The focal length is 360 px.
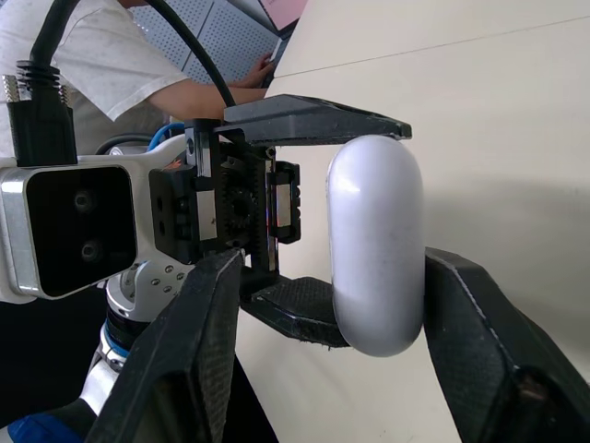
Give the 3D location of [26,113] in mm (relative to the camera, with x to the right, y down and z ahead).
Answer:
(-88, -36, 115)

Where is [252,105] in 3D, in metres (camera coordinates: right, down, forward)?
(-0.015, -0.040, 0.122)

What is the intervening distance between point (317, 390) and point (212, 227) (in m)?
0.21

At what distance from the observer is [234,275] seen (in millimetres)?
95

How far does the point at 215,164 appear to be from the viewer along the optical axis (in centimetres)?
13.8

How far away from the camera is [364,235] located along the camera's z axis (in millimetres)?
76

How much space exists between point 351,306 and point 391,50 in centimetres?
38.0

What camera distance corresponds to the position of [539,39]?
24.7 cm

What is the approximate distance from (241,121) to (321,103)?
0.137ft

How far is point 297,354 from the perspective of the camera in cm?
33.4

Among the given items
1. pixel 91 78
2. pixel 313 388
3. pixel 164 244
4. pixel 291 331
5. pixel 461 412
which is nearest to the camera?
pixel 461 412

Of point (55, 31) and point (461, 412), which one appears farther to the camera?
point (55, 31)

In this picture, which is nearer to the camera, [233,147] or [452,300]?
[452,300]

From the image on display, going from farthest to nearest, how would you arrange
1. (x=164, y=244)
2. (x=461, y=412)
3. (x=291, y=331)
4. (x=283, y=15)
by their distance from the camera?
(x=283, y=15) → (x=164, y=244) → (x=291, y=331) → (x=461, y=412)

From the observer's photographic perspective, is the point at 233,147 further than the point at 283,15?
No

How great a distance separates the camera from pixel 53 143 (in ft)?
0.40

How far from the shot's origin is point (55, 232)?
0.12 m

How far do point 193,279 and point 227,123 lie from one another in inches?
2.87

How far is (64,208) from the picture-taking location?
118mm

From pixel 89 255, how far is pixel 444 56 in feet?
1.06

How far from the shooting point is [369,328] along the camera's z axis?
0.08 m

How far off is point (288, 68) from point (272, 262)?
0.62m

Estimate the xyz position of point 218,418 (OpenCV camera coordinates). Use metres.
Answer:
(-0.015, 0.038, 0.069)
